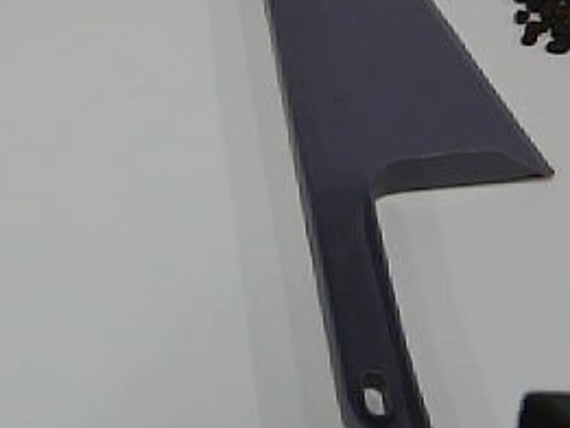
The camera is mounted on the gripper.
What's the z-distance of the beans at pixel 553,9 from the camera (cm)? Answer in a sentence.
The distance between the lens and the beans at pixel 553,9 is 56.6 cm.
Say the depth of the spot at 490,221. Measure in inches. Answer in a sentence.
The z-distance from the camera to the spot at 490,221 is 18.6 in.
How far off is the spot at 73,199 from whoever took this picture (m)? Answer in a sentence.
The range from the camera to the spot at 73,199 is 0.481 m.
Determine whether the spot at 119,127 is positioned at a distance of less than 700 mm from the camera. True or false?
True
